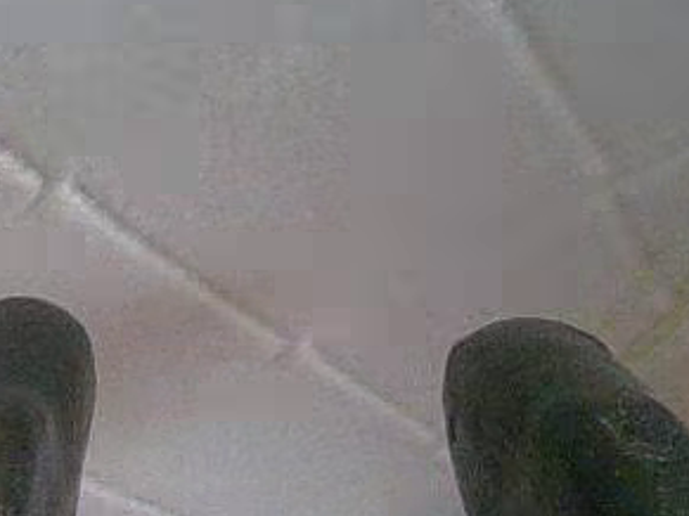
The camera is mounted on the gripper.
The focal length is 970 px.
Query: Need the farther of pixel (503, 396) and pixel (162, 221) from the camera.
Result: Pixel (162, 221) is farther.
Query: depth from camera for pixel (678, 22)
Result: Pixel (678, 22) sits about 0.247 metres away.
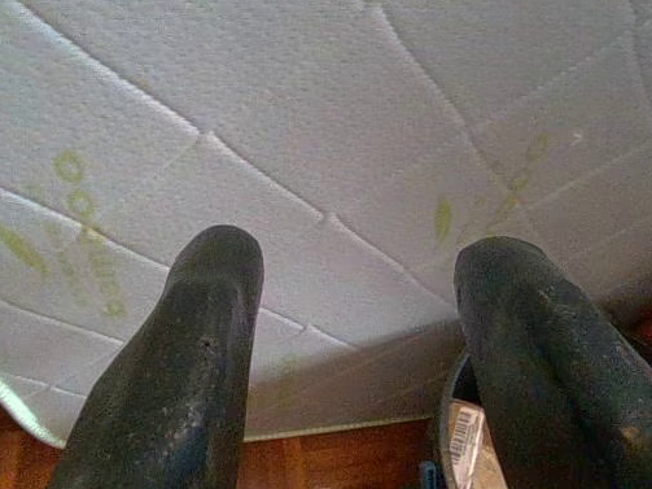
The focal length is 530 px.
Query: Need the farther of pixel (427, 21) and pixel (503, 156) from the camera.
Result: Pixel (503, 156) is farther.
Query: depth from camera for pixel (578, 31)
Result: Pixel (578, 31) sits about 0.250 metres away.
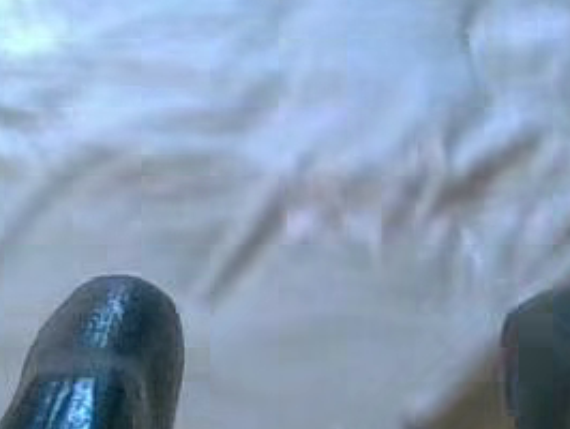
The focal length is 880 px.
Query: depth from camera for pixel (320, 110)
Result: Pixel (320, 110) sits about 0.588 metres away.
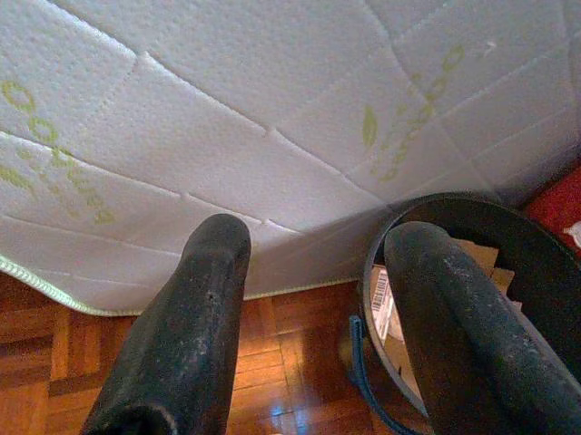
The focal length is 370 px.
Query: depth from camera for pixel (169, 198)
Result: Pixel (169, 198) sits about 0.339 metres away.
